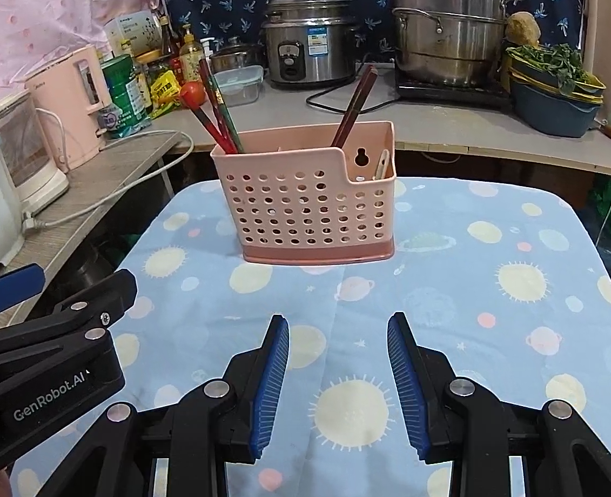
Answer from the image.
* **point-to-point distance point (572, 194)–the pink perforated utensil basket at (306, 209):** 706mm
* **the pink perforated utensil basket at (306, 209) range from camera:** 354mm
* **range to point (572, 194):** 620mm
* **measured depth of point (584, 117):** 482mm
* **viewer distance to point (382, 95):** 740mm
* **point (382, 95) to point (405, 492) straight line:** 788mm
